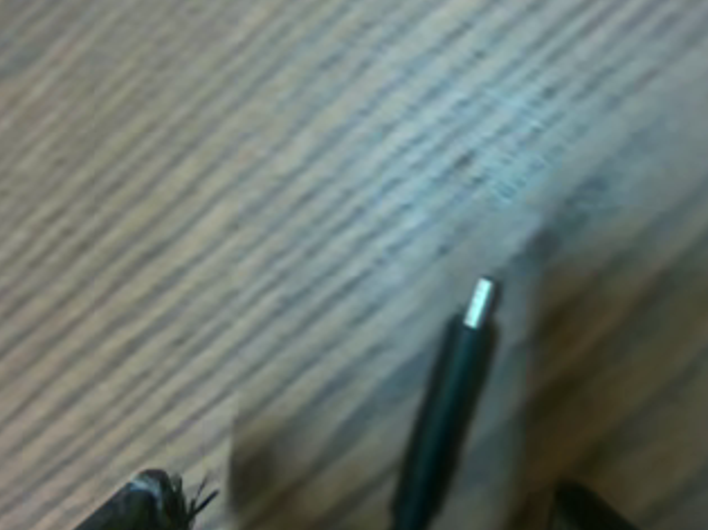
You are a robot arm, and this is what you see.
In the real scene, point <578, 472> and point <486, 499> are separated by 0.014 meters, point to point.
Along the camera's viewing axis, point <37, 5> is 0.137 meters out.
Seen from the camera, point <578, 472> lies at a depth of 0.106 meters.
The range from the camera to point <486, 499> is 0.110 meters.
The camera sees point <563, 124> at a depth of 0.108 meters.
